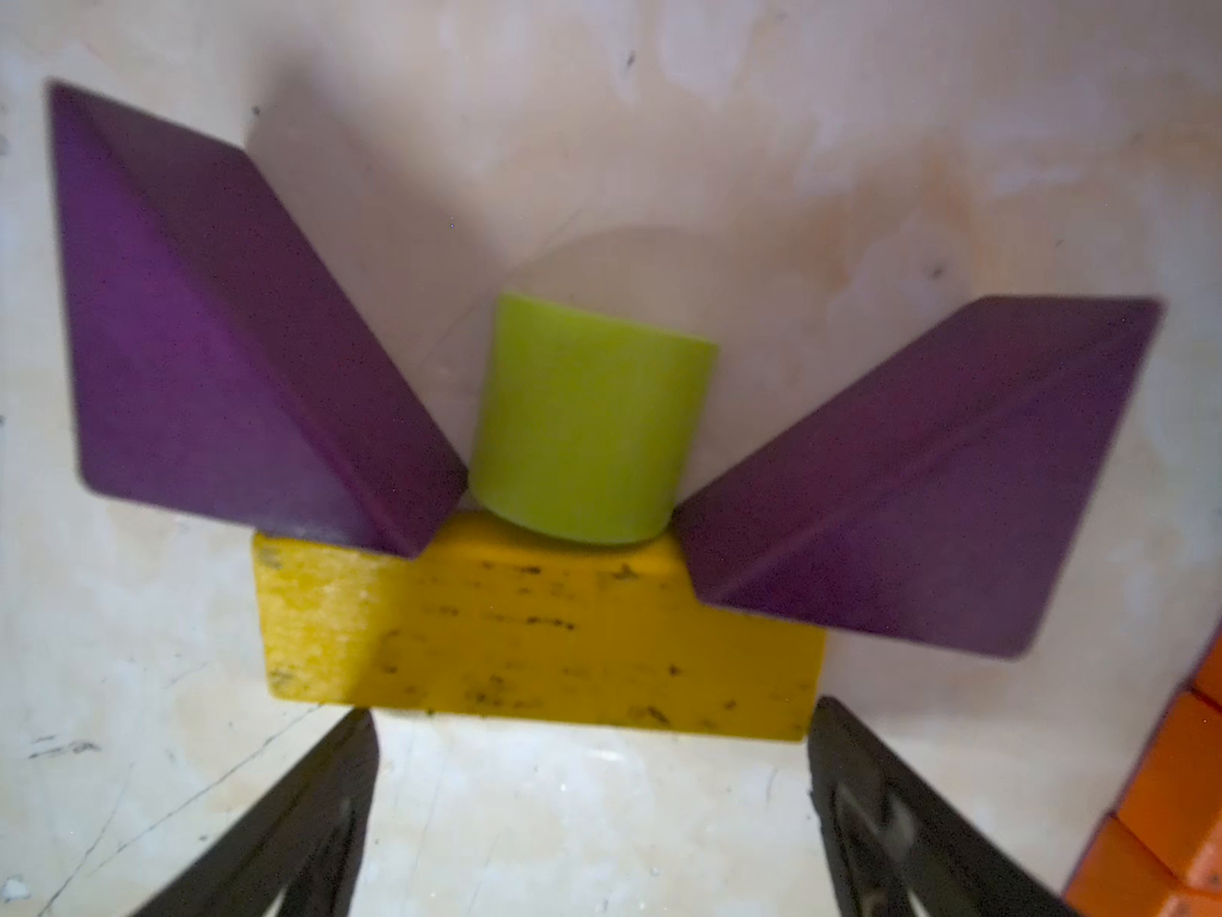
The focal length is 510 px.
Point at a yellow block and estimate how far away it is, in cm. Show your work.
Location: (513, 625)
Endpoints: (258, 596), (823, 641)
Size in pixels = √((823 - 258)² + (641 - 596)²) = 567 px
Actual size ≈ 8.8 cm
Distance from the camera = focal length × actual size / size in pixels = 510 × 8.8 / 567 = 7.9 cm
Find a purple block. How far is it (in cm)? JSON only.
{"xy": [253, 415], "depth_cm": 6.2}
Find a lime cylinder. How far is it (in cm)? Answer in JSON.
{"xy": [599, 475], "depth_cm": 7.2}
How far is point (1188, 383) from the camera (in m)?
0.09
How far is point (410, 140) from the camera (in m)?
0.08
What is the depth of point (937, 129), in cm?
7.8
